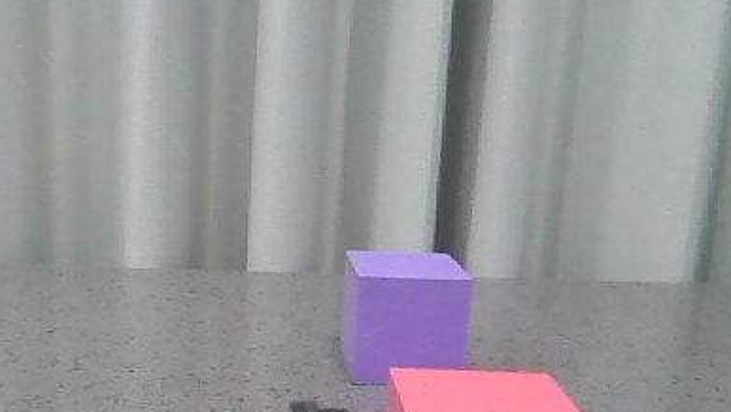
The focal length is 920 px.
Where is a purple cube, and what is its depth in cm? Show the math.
Position in the image: (407, 299)
Edge pixels: (344, 317), (469, 317)
Span in pixels = 469 - 344 = 125 px
Real span ≈ 6.5 cm
Distance from the camera = focal length * real span / span in pixels = 920 * 6.5 / 125 = 47.8 cm
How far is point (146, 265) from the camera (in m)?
0.706
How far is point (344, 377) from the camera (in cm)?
49.5
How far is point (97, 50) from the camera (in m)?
0.685
